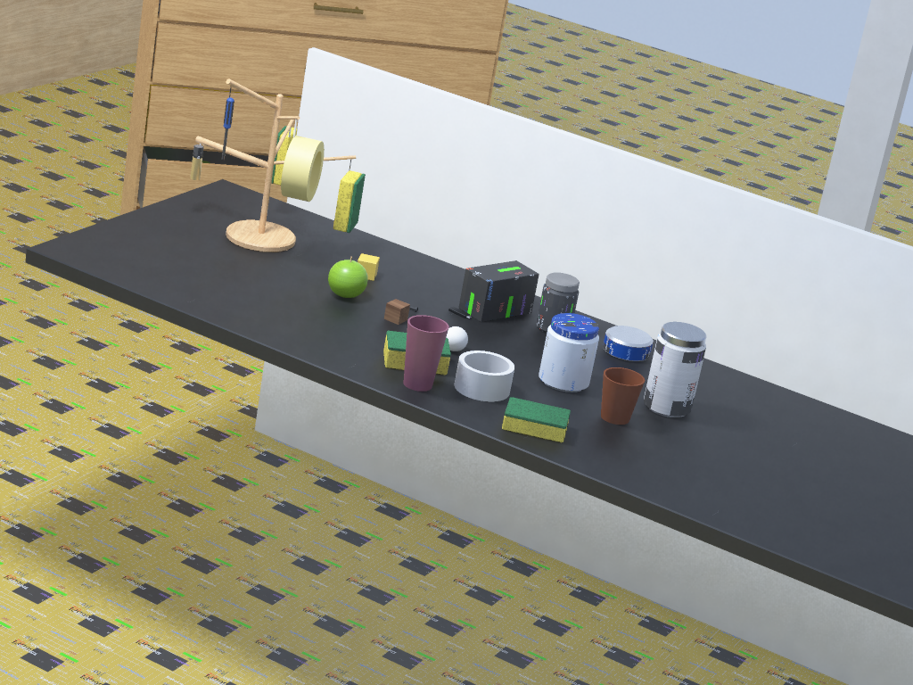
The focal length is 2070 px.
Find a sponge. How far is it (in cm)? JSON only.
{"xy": [536, 419], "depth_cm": 329.1}
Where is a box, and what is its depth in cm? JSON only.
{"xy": [498, 291], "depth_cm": 368.9}
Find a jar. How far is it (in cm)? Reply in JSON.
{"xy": [675, 369], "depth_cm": 341.6}
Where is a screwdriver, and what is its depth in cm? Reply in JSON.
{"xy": [227, 121], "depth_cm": 369.3}
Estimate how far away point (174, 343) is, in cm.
498.4
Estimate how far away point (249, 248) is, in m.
3.821
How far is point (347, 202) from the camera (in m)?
3.805
